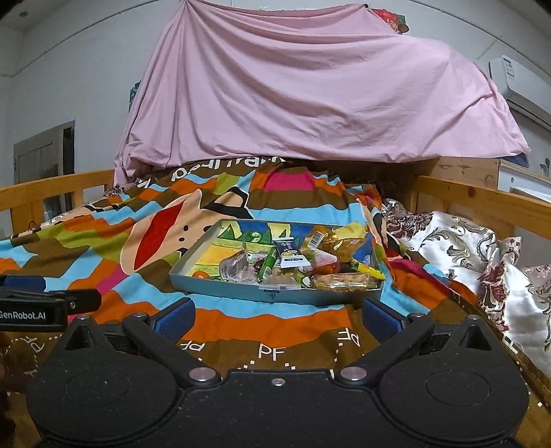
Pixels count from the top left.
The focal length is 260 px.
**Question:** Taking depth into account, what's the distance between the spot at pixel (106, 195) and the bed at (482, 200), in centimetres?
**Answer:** 104.3 cm

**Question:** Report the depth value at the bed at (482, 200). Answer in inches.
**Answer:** 16.3 in

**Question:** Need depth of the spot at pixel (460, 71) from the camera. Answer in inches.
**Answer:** 22.8 in

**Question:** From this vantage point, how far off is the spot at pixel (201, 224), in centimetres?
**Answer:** 61.7 cm

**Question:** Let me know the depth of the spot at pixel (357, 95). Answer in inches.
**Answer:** 27.3 in

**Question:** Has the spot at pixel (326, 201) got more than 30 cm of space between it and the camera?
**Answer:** yes

